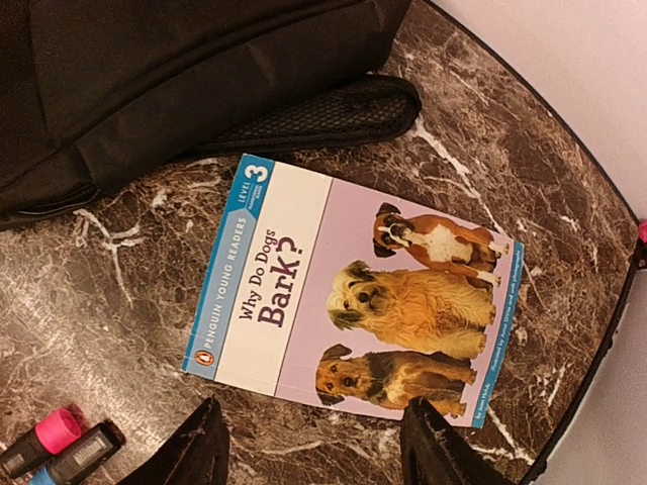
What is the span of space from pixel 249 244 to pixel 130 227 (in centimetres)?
8.9

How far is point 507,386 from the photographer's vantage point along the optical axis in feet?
0.782

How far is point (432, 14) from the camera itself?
290 mm

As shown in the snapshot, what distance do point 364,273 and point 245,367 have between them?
9.9cm

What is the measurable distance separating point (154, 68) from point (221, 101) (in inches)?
2.08

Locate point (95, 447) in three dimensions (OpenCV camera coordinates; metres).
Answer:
(-0.155, 0.145, 0.182)

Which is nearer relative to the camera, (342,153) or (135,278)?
(135,278)

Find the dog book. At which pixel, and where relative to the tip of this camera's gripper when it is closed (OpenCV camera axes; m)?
(354, 293), offset (0.026, -0.019, 0.131)

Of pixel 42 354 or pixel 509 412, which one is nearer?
pixel 42 354

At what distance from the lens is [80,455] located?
0.178 metres

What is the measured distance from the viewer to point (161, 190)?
230 millimetres

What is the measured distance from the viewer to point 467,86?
10.96 inches

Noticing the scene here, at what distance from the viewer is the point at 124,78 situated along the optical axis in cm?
18.4

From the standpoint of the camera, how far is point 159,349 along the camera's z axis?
0.213 metres

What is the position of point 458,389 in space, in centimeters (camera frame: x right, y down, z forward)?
(10.8, 11.0, 22.8)

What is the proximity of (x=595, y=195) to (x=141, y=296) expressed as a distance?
434mm

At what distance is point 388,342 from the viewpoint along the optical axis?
225mm

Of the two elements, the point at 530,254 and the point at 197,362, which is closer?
the point at 197,362
